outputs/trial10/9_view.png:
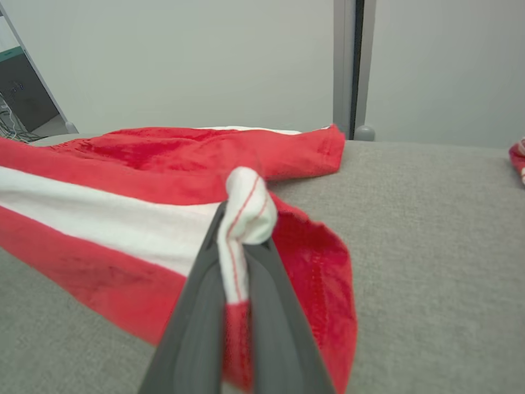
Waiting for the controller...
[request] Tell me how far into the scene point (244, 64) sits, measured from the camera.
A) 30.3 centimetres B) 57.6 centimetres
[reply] B)
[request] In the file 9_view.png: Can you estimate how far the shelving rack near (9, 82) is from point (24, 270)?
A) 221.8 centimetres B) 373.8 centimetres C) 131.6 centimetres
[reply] A)
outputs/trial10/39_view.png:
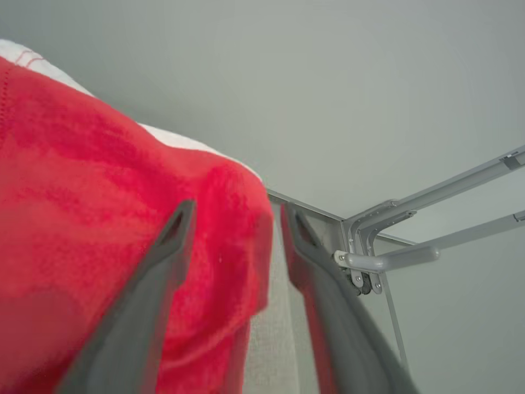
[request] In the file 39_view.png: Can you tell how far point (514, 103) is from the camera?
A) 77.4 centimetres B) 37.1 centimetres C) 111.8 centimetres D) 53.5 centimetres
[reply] D)
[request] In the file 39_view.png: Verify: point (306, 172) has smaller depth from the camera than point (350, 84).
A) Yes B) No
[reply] B)
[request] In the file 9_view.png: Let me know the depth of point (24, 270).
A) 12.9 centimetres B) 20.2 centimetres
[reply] B)
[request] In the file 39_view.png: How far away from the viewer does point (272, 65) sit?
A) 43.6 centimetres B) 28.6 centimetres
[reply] A)
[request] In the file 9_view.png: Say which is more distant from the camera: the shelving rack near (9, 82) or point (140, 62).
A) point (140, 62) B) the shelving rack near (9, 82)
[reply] B)
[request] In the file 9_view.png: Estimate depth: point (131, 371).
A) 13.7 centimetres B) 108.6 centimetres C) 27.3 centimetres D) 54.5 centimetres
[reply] A)
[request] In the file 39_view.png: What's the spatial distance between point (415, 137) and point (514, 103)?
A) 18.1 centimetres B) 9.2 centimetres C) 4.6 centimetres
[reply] A)
